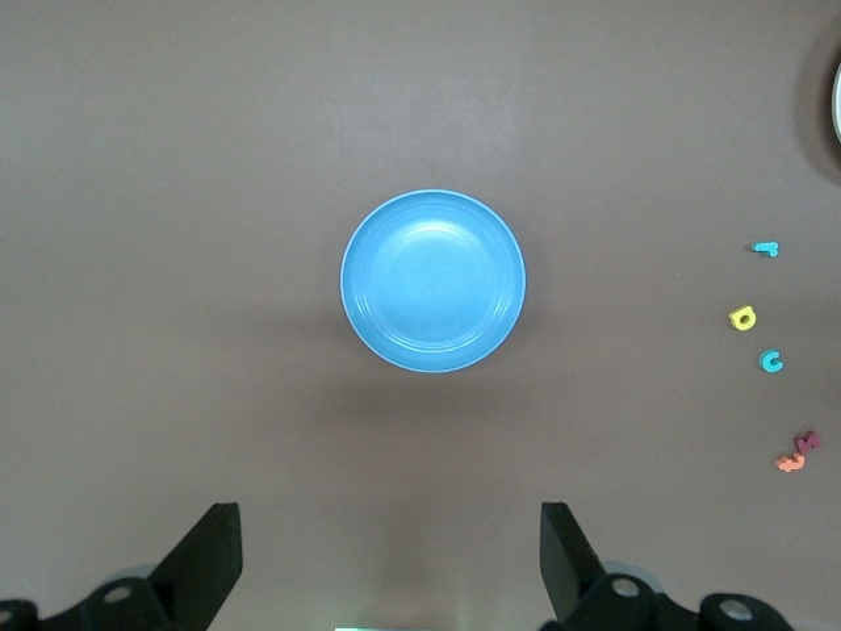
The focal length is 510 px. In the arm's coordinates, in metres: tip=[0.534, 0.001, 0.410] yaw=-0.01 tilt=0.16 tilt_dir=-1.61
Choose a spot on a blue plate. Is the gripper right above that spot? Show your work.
Blue plate: pixel (434, 270)
Spot straight below the gripper: (416, 285)
Gap right in the picture ≈ 0.019 m
Gap up in the picture ≈ 0.016 m
Picture right, in the arm's axes = (cos(yaw), sin(yaw)) = (cos(-0.01), sin(-0.01)) = (1.000, -0.010)
Picture up, in the arm's axes = (-sin(yaw), cos(yaw)) = (0.010, 1.000)
Move = gap right * picture right + gap up * picture up = 0.019 * (1.000, -0.010) + 0.016 * (0.010, 1.000) = (0.019, 0.016) m
New position = tip + move = (0.534, 0.001) + (0.019, 0.016) = (0.553, 0.017) m
Length of the move = sqrt(0.019^2 + 0.016^2) = 0.025 m
Lined up (within 0.02 m)? 0.025 >= 0.02, so no
